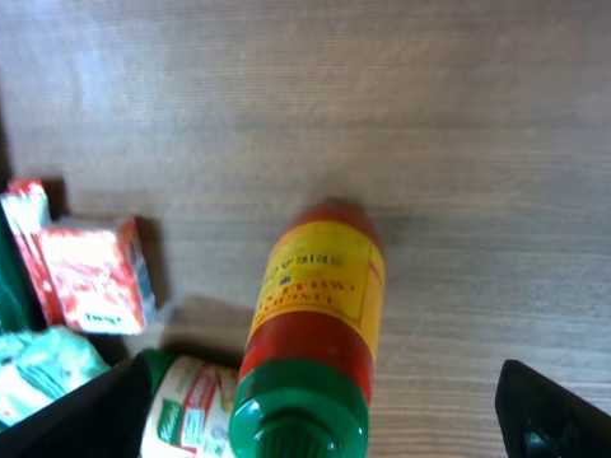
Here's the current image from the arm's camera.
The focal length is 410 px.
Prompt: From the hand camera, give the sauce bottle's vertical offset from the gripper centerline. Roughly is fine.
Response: 1 inch down

